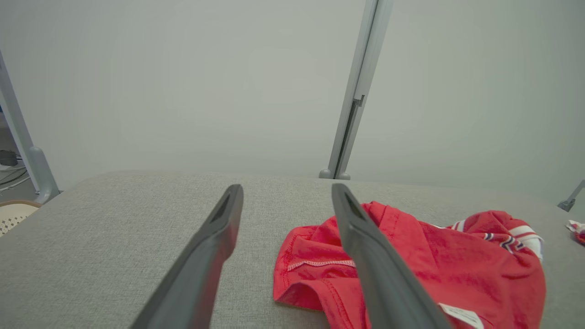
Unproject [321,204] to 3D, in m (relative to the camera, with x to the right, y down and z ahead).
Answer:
(0.046, 0.051, 0.369)

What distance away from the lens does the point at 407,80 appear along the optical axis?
0.66m

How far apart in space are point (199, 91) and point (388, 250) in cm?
69.9

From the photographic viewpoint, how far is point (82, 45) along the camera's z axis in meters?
0.56

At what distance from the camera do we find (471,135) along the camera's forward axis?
75.9 centimetres

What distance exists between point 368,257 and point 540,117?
3.614 feet

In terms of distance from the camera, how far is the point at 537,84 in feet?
2.25

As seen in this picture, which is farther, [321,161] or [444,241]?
[321,161]

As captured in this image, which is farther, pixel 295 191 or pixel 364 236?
pixel 295 191

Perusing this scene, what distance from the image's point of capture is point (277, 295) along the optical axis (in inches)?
8.45

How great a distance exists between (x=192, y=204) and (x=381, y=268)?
319mm

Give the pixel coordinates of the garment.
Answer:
(411, 265)

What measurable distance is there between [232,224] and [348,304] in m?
0.14

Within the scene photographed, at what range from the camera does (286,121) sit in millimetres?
706

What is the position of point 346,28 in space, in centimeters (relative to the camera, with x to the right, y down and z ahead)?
(14.3, -39.8, 60.1)

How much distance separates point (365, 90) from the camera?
67.2 centimetres

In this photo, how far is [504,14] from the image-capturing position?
1.925 ft

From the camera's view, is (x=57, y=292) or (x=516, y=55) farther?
(x=516, y=55)
